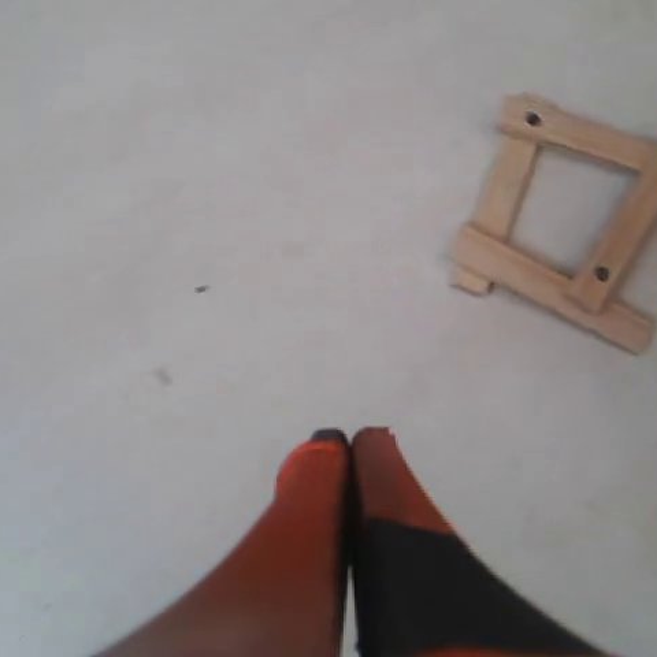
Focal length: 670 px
Input: Which sideways error, left or right from the camera's view, does the wooden stick located at (x=598, y=279) have when the gripper is the reference? Return JSON.
Output: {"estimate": "right"}
Input: The wooden stick located at (x=598, y=279) would end up on which side, left or right, if the picture were turned through 180°? Return JSON.
Output: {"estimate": "left"}
